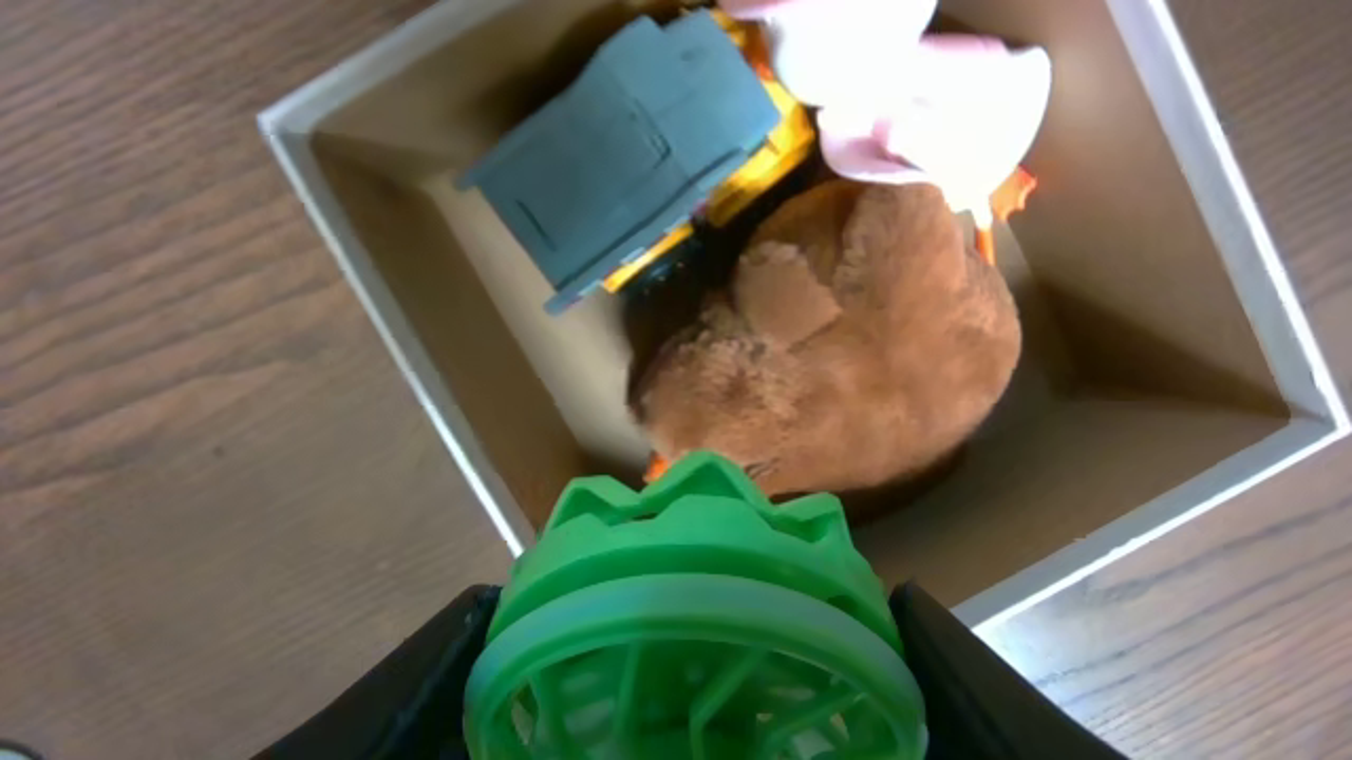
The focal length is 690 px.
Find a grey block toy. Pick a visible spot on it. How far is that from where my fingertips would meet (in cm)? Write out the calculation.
Where the fingertips would meet: at (674, 624), depth ≈ 9.5 cm
Grey block toy: at (607, 167), depth ≈ 18.1 cm
Ahead = object depth - fingertip depth = 18.1 - 9.5 = 8.6 cm
Right of the fingertips ≈ -1.9 cm
Down from the fingertips ≈ -9.0 cm
Total distance = sqrt(ahead^2 + right^2 + down^2) = sqrt(8.6^2 + (-1.9)^2 + (-9.0)^2) = 12.6 cm
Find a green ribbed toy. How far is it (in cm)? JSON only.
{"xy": [691, 634], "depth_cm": 6.5}
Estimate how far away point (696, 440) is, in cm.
19.3
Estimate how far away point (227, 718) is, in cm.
27.1
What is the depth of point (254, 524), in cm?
26.2
